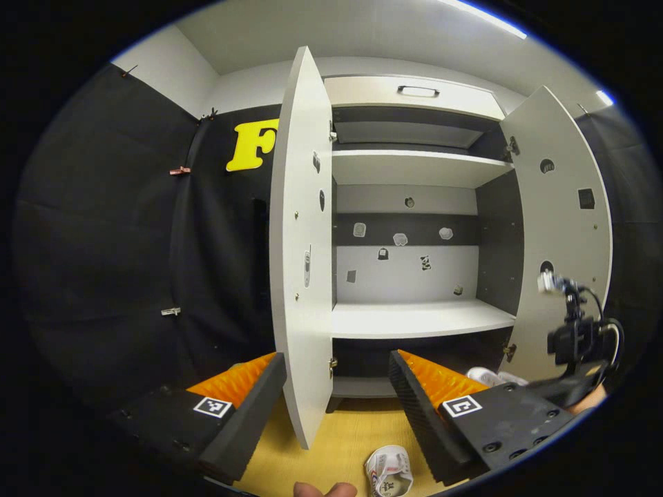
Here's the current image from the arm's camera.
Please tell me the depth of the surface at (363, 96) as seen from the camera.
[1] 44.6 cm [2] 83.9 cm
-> 1
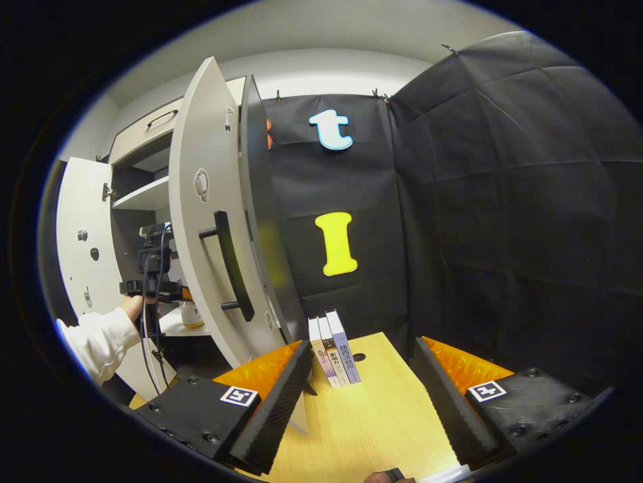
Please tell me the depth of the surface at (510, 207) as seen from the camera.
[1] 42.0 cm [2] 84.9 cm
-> 1
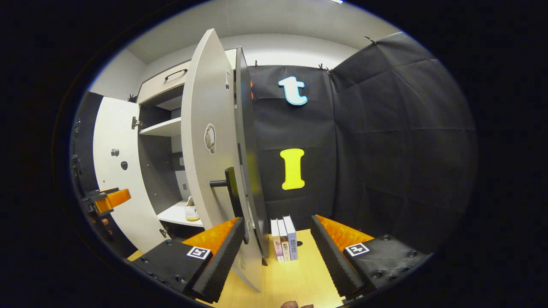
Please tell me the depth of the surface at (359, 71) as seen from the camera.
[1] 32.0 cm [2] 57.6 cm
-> 2
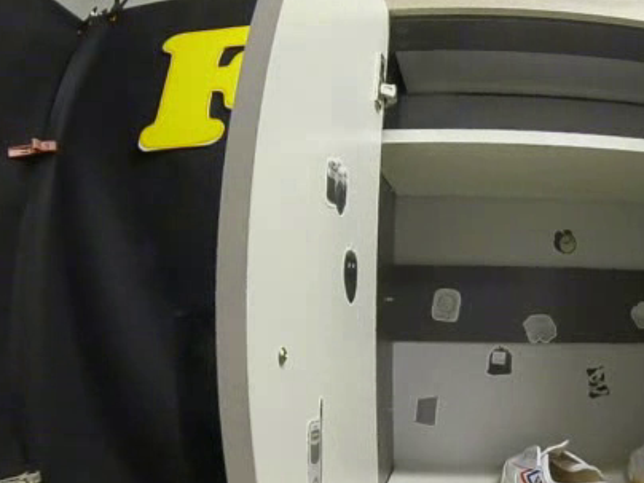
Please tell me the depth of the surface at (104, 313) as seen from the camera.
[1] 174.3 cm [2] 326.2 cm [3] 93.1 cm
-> 3
